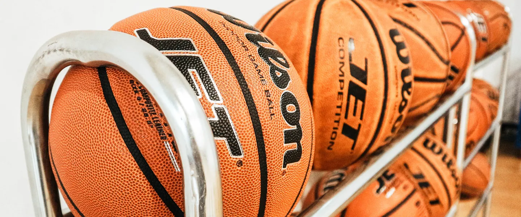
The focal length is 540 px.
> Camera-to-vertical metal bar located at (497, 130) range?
1.63 m.
